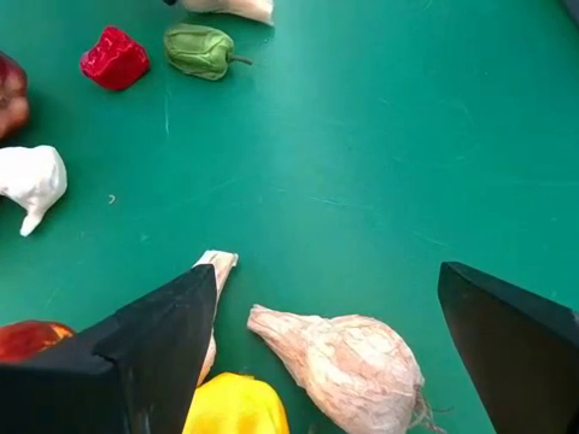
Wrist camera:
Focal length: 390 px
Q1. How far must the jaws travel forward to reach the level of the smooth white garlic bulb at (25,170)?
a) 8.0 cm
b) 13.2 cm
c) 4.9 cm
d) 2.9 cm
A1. a)

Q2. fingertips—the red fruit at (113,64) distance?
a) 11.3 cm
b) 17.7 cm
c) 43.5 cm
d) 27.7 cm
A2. b)

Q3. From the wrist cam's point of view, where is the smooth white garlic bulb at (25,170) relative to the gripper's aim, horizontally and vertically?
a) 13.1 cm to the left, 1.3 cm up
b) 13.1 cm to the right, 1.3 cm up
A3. a)

